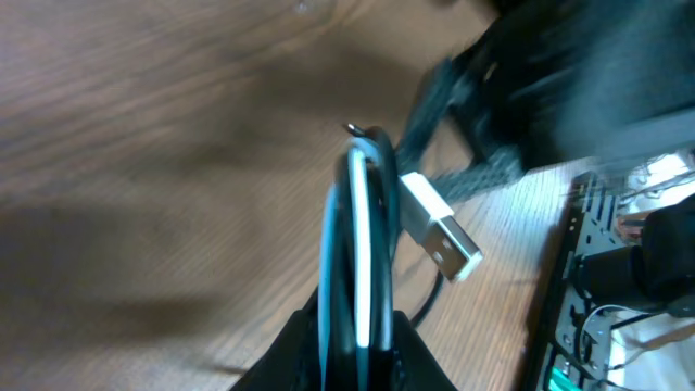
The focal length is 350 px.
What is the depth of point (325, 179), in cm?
33.5
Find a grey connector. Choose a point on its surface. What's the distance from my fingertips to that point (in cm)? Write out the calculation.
Where the fingertips would meet: pixel (347, 322), depth: about 9.5 cm
Grey connector: pixel (428, 222), depth: about 12.7 cm
Ahead = object depth - fingertip depth = 12.7 - 9.5 = 3.2 cm
Right of the fingertips: about 2.9 cm
Down from the fingertips: about -2.5 cm
Distance = sqrt(ahead^2 + right^2 + down^2) = sqrt(3.2^2 + 2.9^2 + (-2.5)^2) = 5.0 cm
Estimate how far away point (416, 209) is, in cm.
12.8
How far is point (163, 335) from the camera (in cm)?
23.0
